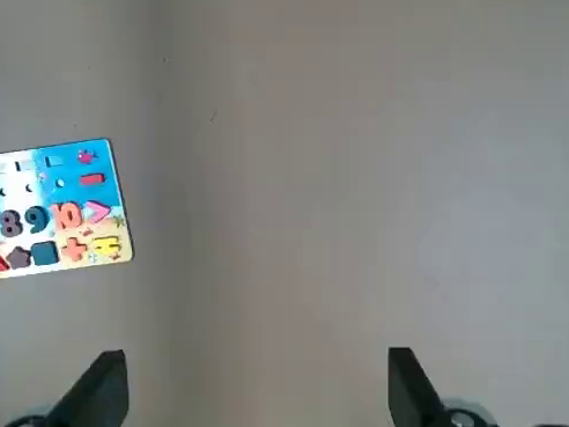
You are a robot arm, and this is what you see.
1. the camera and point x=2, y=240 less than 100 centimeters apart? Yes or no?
yes
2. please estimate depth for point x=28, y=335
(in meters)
It's 0.680 meters away.
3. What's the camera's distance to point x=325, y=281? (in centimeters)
That's 66.2 centimeters.
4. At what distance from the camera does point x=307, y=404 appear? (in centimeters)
Close to 70.5 centimeters.
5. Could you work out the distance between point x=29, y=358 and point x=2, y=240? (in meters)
approx 0.188 meters
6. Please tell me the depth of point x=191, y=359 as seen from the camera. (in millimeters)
Its depth is about 689 millimeters.
